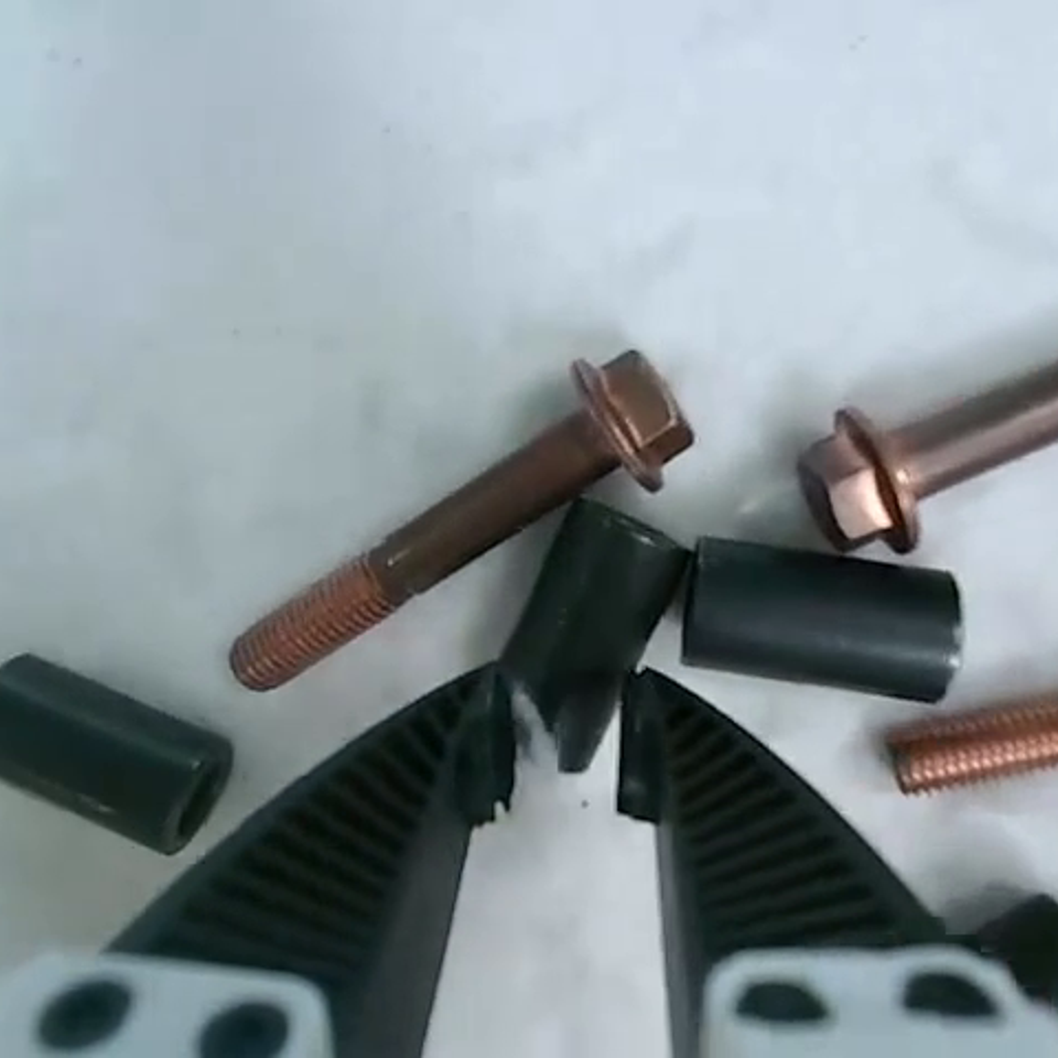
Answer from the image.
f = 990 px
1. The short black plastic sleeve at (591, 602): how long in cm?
2.9 centimetres
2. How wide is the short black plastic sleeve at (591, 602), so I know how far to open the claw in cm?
1.6 centimetres
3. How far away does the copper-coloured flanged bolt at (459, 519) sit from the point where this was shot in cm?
13.0 centimetres
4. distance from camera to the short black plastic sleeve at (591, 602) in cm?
12.6 centimetres
